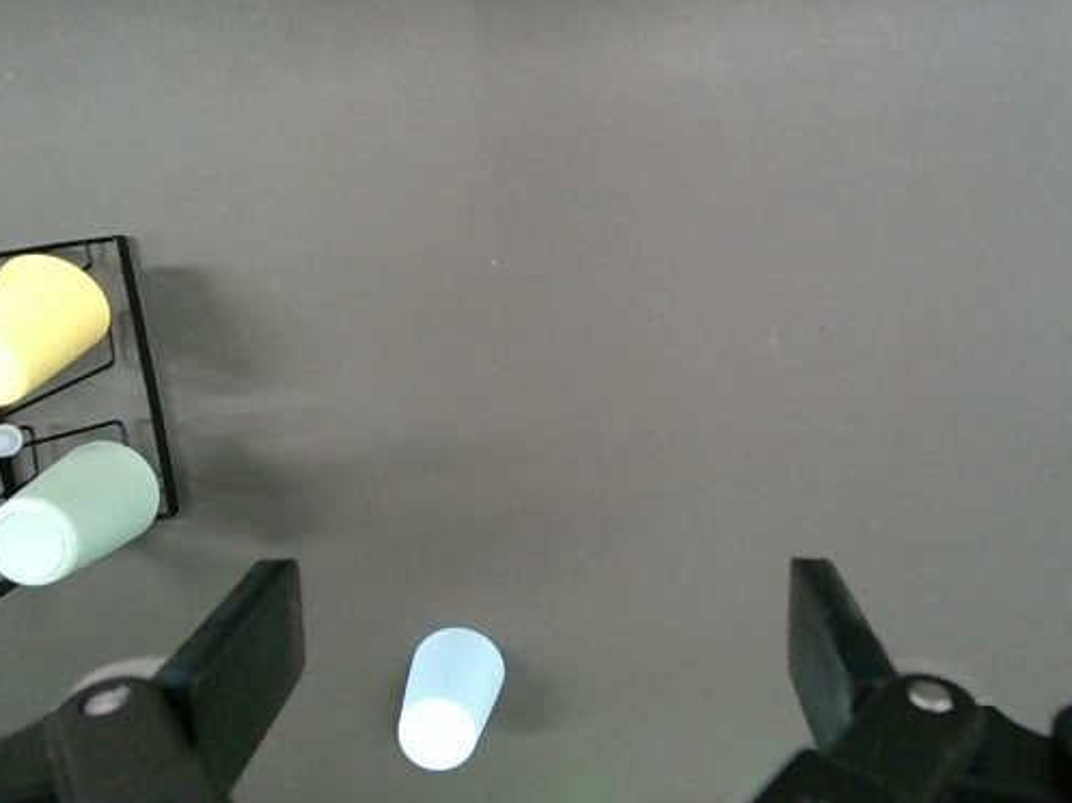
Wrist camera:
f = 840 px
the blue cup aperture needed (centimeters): 6.6
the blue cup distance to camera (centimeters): 60.0
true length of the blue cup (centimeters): 10.7
